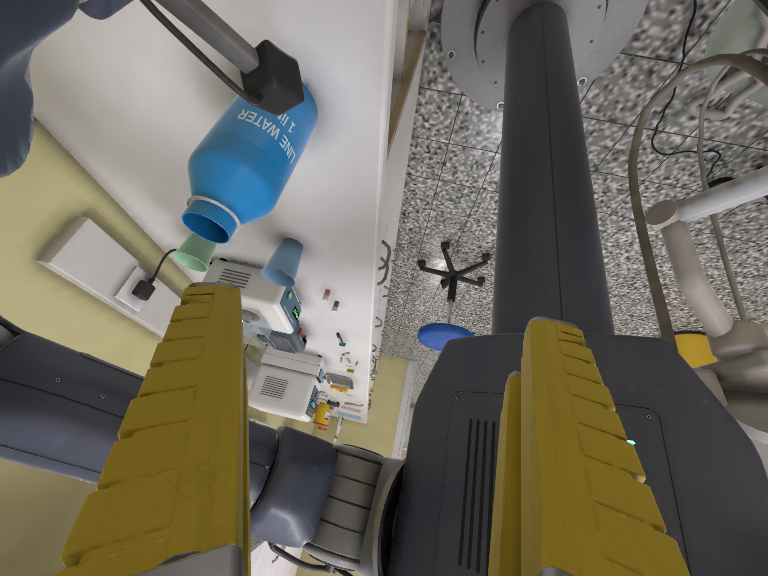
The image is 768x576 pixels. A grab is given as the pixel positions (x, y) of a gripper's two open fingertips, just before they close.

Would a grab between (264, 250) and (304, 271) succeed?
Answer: Yes

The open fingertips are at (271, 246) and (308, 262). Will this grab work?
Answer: No

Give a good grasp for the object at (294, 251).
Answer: [[267, 252], [303, 265]]

